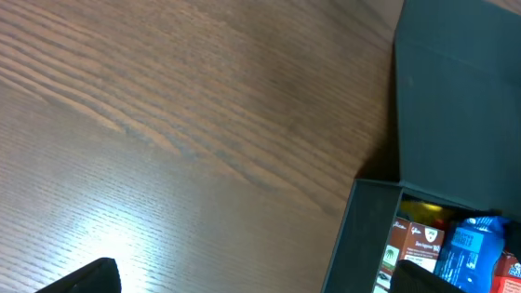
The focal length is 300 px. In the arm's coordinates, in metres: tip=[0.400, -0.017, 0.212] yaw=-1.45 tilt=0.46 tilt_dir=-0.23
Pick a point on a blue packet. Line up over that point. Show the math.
Blue packet: pixel (474, 246)
Going straight down, the gripper lands at: (215, 195)
Offset right in the image ≈ 0.225 m
Offset up in the image ≈ -0.037 m
Image right, in the arm's axes = (cos(yaw), sin(yaw)) = (cos(-1.45), sin(-1.45)) = (0.121, -0.993)
Image up, in the arm's axes = (-sin(yaw), cos(yaw)) = (0.993, 0.121)
Move = offset right × image right + offset up × image up = 0.225 × (0.121, -0.993) + (-0.037) × (0.993, 0.121) = (-0.010, -0.228) m
Target = tip + move = (0.400, -0.017) + (-0.010, -0.228) = (0.390, -0.245) m
Distance to move = √((-0.010)² + (-0.228)²) = 0.228 m
Lined up to begin with (within 0.02 m)? 0.228 ≥ 0.02, so no
